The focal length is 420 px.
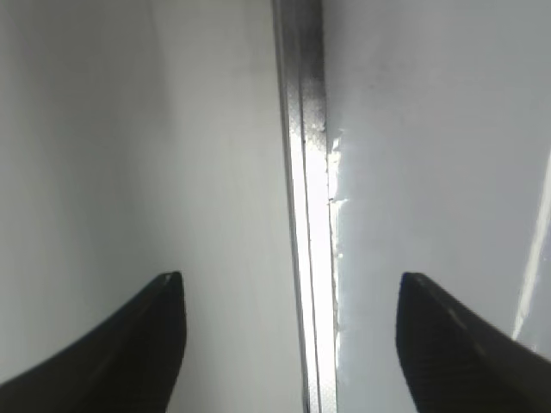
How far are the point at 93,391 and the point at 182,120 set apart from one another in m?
0.13

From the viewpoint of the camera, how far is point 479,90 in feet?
0.61

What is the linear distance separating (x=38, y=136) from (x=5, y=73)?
0.089ft

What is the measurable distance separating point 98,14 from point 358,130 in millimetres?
116

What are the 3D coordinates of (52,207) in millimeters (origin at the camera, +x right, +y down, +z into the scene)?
(-102, 7, 196)

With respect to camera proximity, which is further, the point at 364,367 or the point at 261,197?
the point at 364,367

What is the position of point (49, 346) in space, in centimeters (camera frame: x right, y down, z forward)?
(-12.0, 8.1, 22.6)

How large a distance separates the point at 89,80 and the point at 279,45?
79 mm

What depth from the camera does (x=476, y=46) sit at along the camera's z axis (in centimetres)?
17.7

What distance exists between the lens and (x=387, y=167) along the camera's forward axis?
0.645ft

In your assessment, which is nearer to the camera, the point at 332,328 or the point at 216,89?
the point at 216,89

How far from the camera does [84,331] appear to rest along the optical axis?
22.5 cm

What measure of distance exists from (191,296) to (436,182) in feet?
0.44

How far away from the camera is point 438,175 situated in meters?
0.20

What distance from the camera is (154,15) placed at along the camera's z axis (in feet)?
0.55

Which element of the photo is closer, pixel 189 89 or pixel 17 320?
pixel 189 89

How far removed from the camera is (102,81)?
175 mm

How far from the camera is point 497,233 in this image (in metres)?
0.21

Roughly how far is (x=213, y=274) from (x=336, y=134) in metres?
0.09

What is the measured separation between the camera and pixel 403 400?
0.26 meters

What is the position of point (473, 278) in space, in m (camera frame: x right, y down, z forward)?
(0.105, 0.045, 0.225)
